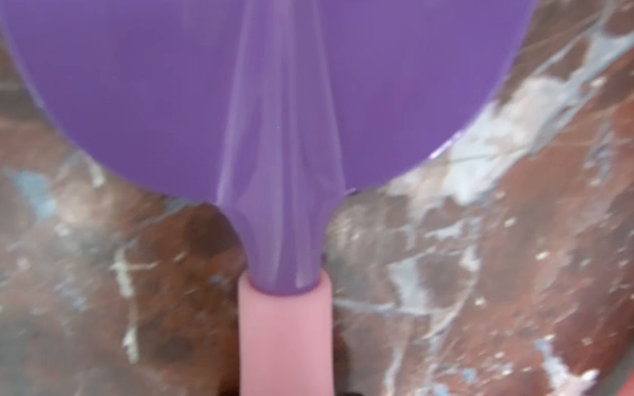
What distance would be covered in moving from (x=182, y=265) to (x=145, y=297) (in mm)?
11

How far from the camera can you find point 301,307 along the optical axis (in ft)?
0.232

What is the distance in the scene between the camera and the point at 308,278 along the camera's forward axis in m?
0.073

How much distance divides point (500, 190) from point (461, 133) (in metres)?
0.018

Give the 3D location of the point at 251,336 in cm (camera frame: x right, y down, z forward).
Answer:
(-1.3, 2.4, 7.2)

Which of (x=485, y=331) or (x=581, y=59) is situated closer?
(x=581, y=59)

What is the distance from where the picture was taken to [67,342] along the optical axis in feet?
0.252

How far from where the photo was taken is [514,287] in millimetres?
98

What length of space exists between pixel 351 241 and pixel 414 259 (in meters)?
0.016

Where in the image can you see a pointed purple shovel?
(265,33)

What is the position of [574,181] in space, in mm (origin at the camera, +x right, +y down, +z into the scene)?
(55, -3, 87)

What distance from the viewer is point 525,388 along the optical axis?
0.389 feet

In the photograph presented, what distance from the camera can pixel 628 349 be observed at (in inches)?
4.76

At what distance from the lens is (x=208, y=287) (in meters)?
0.078

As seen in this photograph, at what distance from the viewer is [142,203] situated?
0.068m

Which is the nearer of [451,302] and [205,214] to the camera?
[205,214]

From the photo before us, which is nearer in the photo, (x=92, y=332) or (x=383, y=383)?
(x=92, y=332)
